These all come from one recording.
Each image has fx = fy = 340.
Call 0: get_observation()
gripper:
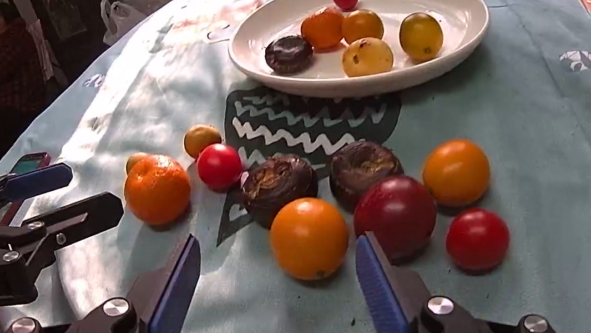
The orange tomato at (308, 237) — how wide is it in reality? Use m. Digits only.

0.037

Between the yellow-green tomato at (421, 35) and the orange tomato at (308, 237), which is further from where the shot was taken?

yellow-green tomato

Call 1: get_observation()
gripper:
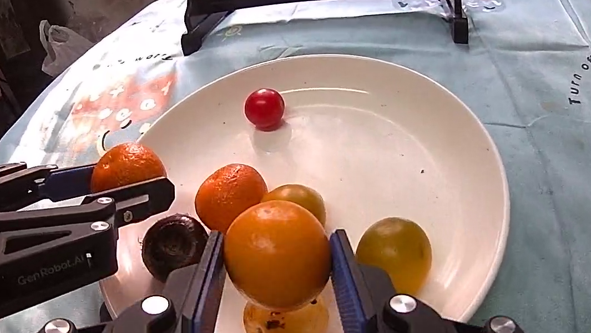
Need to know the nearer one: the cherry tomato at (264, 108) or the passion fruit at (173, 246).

passion fruit

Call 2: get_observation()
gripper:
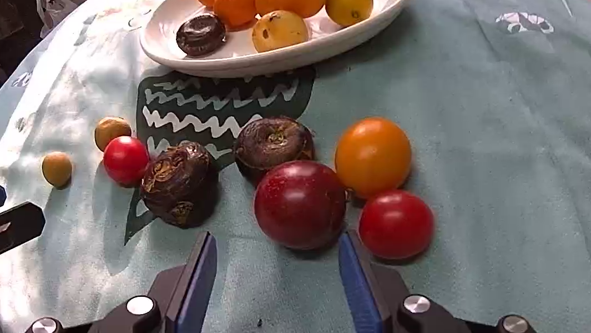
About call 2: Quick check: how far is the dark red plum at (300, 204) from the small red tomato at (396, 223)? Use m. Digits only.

0.038

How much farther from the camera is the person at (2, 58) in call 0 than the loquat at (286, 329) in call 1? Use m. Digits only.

1.215

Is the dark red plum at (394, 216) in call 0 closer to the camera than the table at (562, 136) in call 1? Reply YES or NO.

YES.

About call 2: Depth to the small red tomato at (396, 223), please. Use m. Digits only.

0.125

